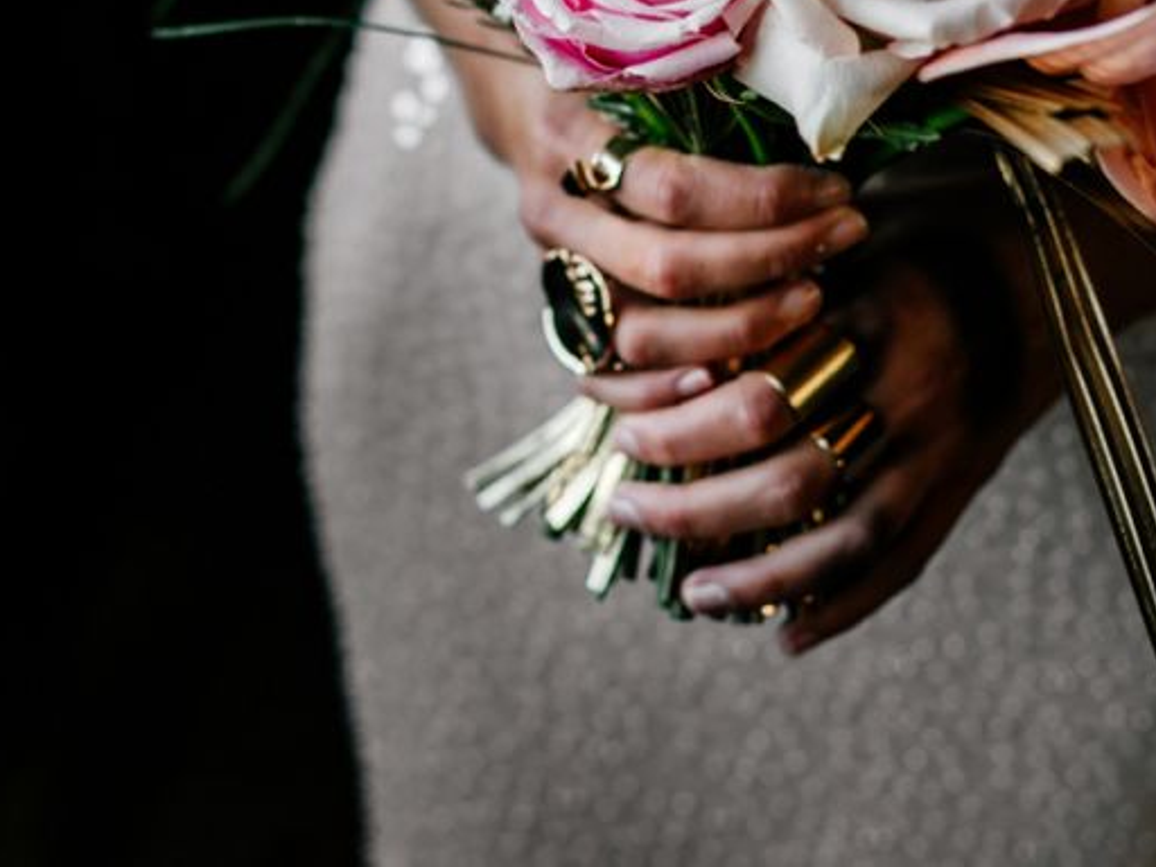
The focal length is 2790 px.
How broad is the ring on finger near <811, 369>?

0.023 metres

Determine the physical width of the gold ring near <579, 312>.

roughly 0.019 metres

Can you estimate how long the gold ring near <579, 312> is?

0.034 metres end to end.

